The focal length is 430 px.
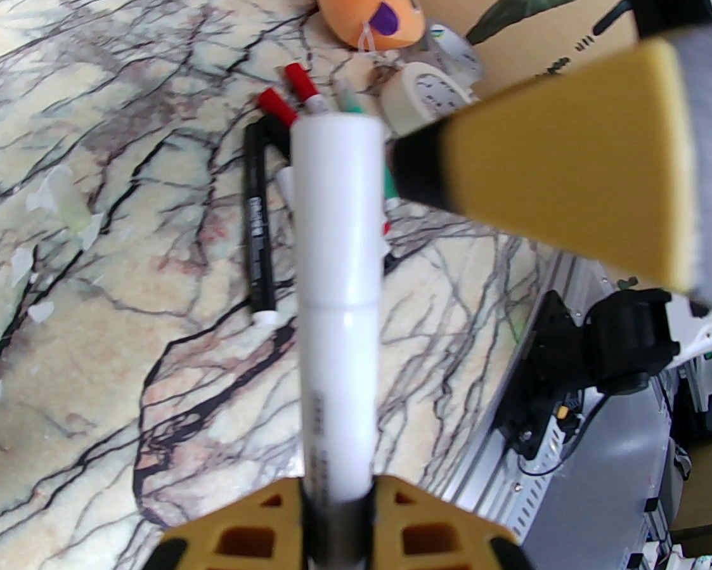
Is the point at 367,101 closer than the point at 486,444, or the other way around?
the point at 486,444

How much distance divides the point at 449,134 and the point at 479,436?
31.5 centimetres

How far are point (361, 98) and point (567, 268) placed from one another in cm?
34.7

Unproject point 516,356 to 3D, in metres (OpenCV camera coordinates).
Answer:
(0.157, 0.069, 0.389)

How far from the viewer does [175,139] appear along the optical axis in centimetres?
25.4

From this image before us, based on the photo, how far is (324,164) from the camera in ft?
0.206

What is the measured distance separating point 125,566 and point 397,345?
237mm

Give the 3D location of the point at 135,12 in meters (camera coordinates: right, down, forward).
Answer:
(-0.183, -0.232, 0.261)

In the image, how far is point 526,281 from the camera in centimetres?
43.7

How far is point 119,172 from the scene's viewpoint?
22.4 centimetres

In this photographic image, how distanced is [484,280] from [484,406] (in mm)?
120

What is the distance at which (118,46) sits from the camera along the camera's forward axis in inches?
9.63

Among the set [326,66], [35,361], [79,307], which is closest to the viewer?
[35,361]

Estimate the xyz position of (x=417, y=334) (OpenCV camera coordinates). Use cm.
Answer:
(4.7, 3.7, 32.1)

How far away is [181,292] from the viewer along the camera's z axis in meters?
0.228

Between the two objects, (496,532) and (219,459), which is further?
(219,459)

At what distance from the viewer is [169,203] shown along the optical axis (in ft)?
0.786

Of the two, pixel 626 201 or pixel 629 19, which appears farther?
pixel 629 19

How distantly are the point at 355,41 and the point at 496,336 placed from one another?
1.037 feet

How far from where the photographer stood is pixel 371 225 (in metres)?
0.067

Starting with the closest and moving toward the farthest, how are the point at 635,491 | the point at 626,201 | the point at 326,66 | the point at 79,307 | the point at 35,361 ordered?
the point at 626,201 → the point at 35,361 → the point at 79,307 → the point at 326,66 → the point at 635,491

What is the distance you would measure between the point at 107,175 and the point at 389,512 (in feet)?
0.796

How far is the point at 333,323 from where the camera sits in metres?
0.068
